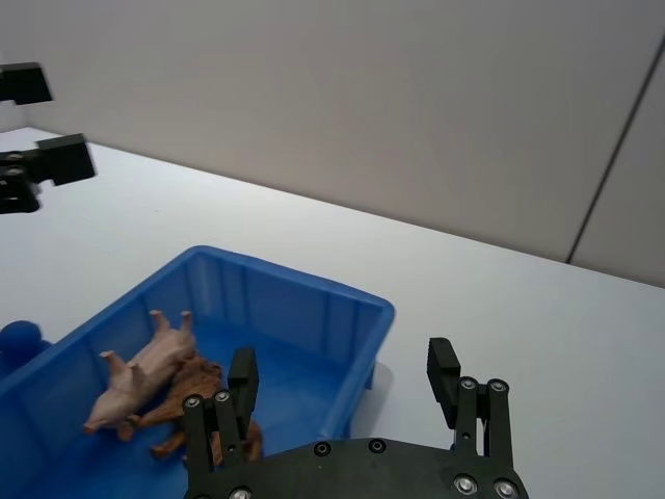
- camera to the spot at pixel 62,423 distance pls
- 25.2 cm
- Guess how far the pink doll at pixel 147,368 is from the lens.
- 27.3 cm
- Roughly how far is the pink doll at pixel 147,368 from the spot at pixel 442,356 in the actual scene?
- 20.7 cm
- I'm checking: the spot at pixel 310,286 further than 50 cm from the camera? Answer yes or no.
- no
